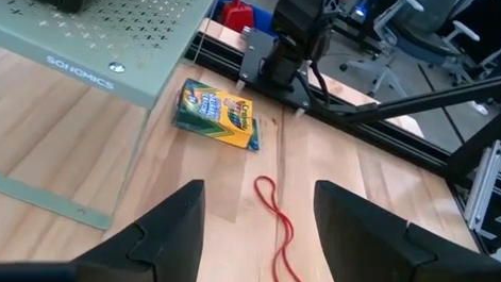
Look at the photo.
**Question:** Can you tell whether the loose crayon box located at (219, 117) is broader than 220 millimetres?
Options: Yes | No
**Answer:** No

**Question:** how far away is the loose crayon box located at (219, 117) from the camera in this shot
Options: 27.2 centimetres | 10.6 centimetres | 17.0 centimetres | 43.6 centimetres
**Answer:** 43.6 centimetres

